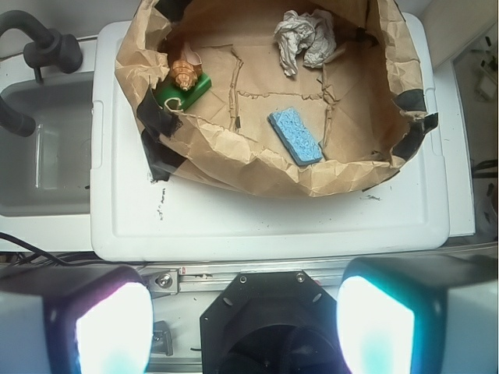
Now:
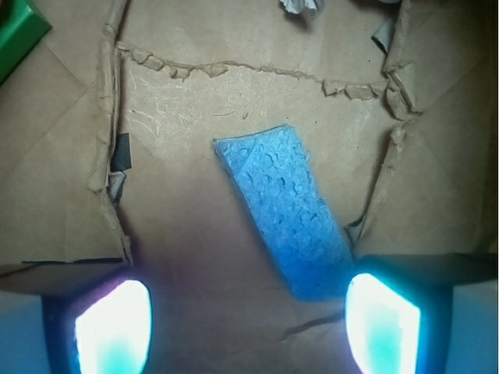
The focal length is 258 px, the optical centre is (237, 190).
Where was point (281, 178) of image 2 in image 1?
[291, 121]
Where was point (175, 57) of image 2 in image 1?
[252, 92]
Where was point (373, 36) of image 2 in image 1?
[316, 79]
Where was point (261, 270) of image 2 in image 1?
[288, 159]
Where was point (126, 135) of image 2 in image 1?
[239, 116]
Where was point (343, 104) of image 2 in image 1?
[310, 101]
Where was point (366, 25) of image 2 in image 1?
[313, 76]
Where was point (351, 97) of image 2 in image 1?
[312, 99]
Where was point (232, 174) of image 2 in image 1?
[275, 122]
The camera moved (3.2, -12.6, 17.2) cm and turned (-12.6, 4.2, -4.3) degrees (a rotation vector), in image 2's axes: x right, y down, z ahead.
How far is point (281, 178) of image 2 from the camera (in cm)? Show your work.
Same point in image 1: (291, 121)
Lens distortion: small
With the camera's turn undone = (291, 121) rotated by (12.6, -4.2, 4.3) degrees = (283, 61)
Disparity in y = 61 - 178 = -117 px
Pixels from centre = 61 - 190 = -129 px
Depth = (focal length * move down - pixels from centre * move ahead) / disparity = (258 * (-12.6) - (-129) * 17.2) / (-117) = (-3250.8 - (-2218.8)) / (-117) = -1032 / (-117) = 8.8 cm
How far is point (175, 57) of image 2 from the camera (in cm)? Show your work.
Same point in image 1: (252, 92)
Lens distortion: small
With the camera's turn undone = (252, 92) rotated by (12.6, -4.2, 4.3) degrees = (244, 21)
Disparity in x = 244 - 175 = 69 px
Pixels from centre = 244 - 237 = 7 px
Depth = (focal length * move right - pixels from centre * move ahead) / disparity = (258 * 3.2 - 7 * 17.2) / 69 = (825.6 - 120.4) / 69 = 705.2 / 69 = 10.2 cm
